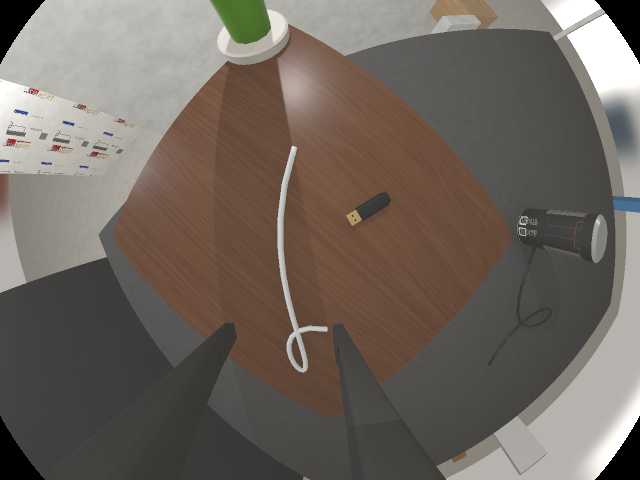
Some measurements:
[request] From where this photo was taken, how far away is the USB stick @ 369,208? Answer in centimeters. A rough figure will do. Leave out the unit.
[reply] 22
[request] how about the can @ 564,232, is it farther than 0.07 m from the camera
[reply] Yep.
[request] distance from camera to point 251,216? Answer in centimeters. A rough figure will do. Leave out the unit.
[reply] 23
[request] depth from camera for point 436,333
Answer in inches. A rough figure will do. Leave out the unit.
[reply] 10
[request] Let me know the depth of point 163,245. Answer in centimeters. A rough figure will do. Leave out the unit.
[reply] 24
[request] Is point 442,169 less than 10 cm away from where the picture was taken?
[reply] Nope.
